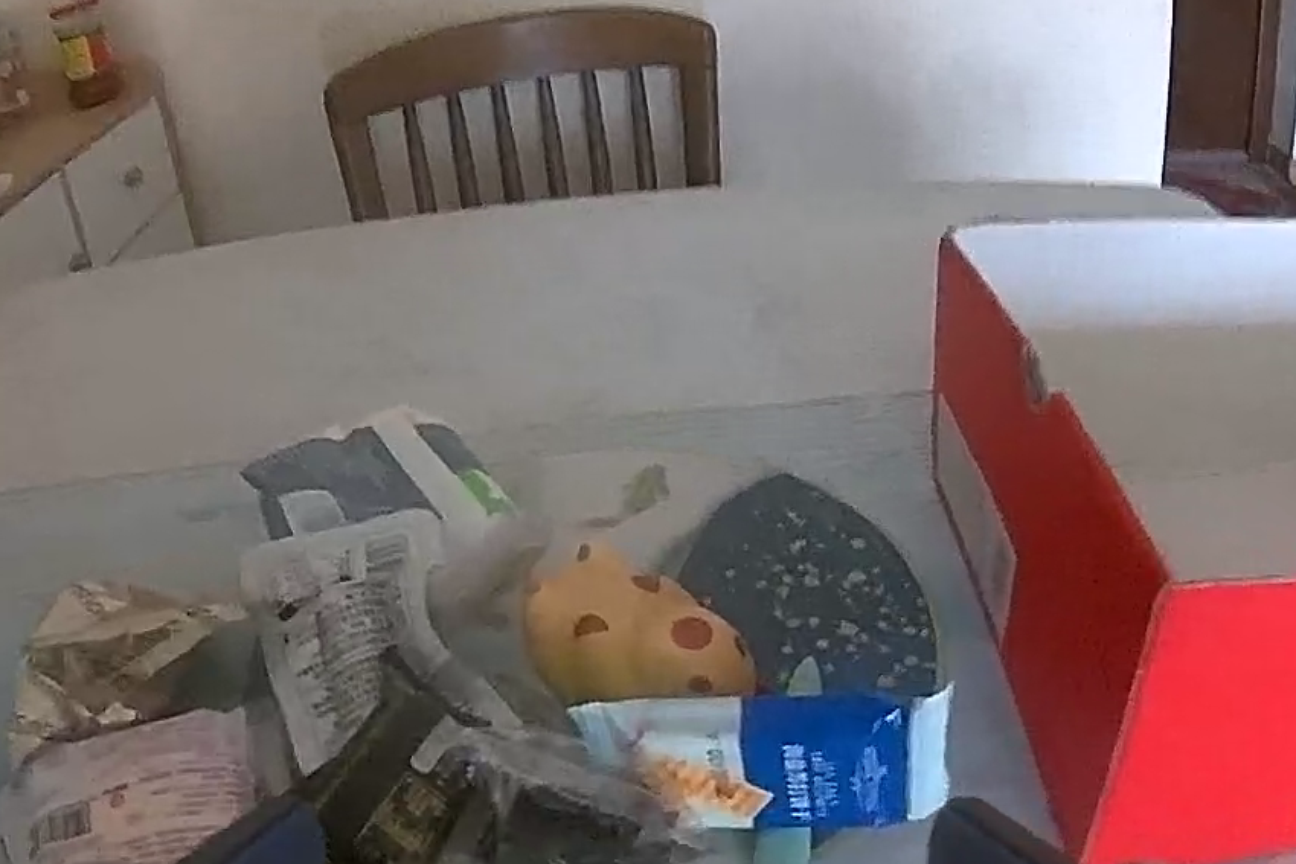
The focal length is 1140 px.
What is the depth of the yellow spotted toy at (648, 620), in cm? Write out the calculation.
Actual size ~ 5.9 cm
Edge pixels: (523, 627), (720, 616)
Size in pixels = sqrt((720 - 523)**2 + (627 - 616)**2) = 197 px
Distance from the camera = focal length * actual size / size in pixels = 1140 * 5.9 / 197 = 34.1 cm
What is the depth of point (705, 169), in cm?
129.0
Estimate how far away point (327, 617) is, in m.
0.352
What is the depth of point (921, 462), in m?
0.465
